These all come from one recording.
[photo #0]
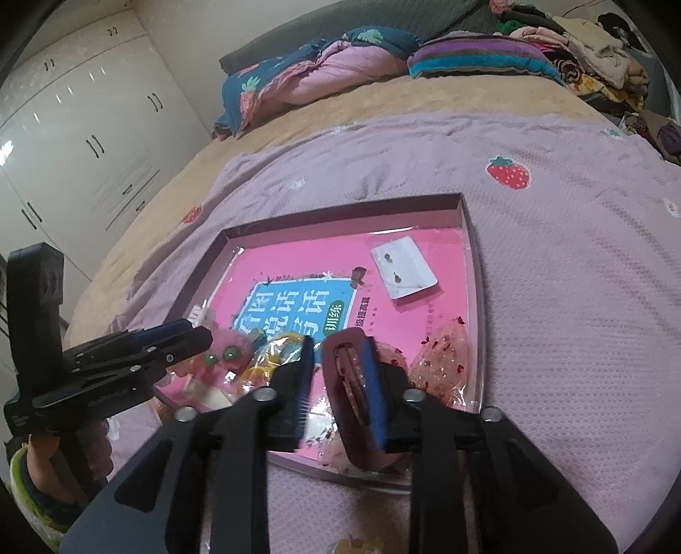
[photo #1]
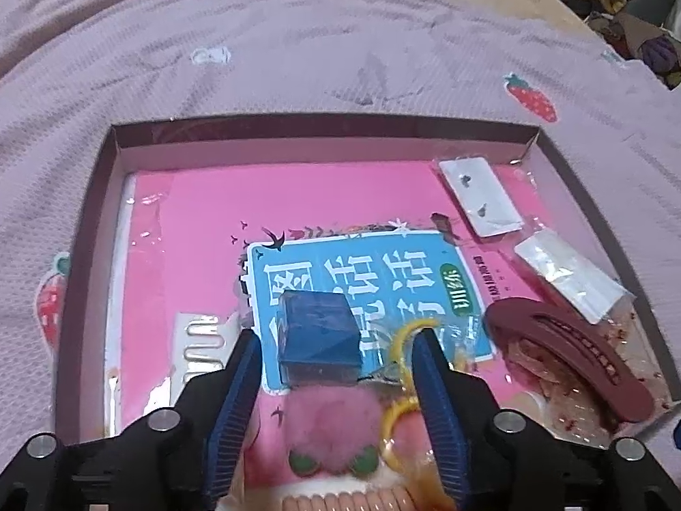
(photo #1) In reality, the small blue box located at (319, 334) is 0.033 m wide.
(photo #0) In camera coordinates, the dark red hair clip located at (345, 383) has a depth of 0.137 m.
